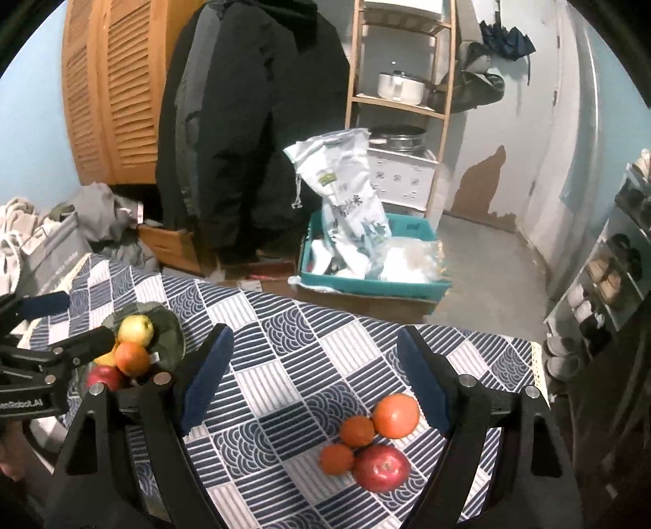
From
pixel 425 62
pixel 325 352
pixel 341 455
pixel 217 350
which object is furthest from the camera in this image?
pixel 425 62

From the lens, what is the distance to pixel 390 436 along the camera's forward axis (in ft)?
0.855

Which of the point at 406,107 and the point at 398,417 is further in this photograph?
the point at 406,107

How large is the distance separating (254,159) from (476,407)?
61.3 centimetres

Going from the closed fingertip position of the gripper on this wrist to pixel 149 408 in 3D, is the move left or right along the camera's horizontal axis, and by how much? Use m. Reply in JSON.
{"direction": "left", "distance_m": 0.053}

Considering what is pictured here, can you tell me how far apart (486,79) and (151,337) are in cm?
102.0

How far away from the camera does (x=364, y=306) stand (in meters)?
0.576

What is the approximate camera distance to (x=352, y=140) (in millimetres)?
548

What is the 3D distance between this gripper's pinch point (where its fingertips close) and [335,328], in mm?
282

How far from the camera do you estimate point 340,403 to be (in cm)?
32.6

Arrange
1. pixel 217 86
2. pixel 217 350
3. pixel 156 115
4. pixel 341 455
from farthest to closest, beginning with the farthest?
pixel 156 115, pixel 217 86, pixel 341 455, pixel 217 350

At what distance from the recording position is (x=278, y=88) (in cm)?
47.4

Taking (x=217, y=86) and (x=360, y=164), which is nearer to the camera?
(x=217, y=86)

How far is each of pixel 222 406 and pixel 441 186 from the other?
1.104m

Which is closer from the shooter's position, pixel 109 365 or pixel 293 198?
pixel 109 365

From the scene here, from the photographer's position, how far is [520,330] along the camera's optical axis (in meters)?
0.818

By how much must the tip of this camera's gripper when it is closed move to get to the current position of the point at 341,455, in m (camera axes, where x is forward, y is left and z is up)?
(0.107, -0.031, -0.195)

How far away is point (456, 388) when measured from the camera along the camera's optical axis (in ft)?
0.217

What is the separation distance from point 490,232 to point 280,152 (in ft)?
5.018

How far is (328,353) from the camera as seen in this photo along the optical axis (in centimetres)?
38.2

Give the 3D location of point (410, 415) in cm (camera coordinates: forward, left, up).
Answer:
(26.6, -12.4, -19.7)

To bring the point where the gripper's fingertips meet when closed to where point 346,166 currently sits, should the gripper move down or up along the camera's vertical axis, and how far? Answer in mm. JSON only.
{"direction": "up", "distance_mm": 269}

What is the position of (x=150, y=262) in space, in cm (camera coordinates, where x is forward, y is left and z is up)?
(91.0, 70.3, 0.4)

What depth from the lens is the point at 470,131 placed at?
1.127 metres

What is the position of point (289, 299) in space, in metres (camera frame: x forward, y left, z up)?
(0.438, 0.044, -0.063)

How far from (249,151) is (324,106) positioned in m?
0.247

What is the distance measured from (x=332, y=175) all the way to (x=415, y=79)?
17.18 inches
